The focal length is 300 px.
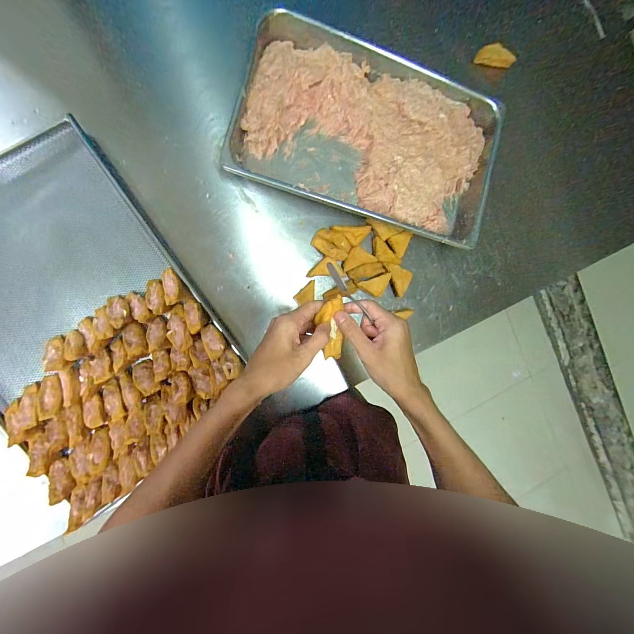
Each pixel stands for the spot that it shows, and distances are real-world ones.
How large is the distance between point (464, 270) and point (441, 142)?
0.946ft

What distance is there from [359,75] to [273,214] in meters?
0.34

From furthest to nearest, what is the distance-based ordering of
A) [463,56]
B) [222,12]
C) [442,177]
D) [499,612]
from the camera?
[222,12] > [463,56] > [442,177] > [499,612]

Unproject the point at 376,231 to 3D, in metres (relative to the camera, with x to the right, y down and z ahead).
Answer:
(0.127, -0.185, 0.638)

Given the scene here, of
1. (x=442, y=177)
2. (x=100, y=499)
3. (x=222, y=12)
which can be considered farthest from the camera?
(x=222, y=12)

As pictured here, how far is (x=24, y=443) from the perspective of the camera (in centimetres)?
54.8

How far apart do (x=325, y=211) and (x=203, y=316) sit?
1.102 feet

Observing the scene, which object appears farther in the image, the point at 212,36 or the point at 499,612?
the point at 212,36

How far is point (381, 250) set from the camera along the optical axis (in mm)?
638

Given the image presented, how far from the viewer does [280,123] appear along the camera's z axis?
0.58m

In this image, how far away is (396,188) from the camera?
614mm

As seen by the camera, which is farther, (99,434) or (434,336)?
(434,336)

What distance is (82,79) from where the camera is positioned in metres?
1.01

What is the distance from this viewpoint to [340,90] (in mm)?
612

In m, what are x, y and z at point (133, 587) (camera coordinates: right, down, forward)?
(-0.173, 0.255, 0.279)

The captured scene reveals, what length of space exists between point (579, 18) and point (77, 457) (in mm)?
1290

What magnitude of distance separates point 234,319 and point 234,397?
0.29 metres

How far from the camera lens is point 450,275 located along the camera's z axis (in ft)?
2.29

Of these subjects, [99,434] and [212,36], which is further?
[212,36]

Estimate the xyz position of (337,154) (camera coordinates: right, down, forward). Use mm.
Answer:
(44, -353, 642)

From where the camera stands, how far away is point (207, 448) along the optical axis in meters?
0.33

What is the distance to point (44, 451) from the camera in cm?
53.1

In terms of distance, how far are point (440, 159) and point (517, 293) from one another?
379mm
